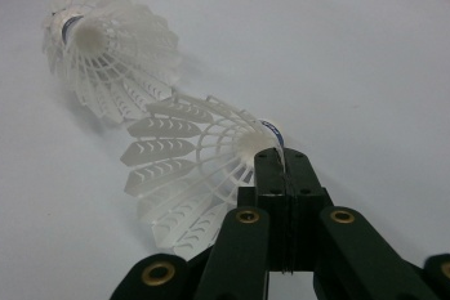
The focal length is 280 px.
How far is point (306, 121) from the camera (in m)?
0.176
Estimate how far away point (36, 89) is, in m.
0.176
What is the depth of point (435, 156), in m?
0.167
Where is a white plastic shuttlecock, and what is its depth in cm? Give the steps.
Pixel: (110, 44)
Opposite edges: (49, 61), (179, 61)
Size in pixels = 179 − 49 = 130 px
Actual size ≈ 8.6 cm
Distance = focal length × actual size / size in pixels = 280 × 8.6 / 130 = 18.5 cm
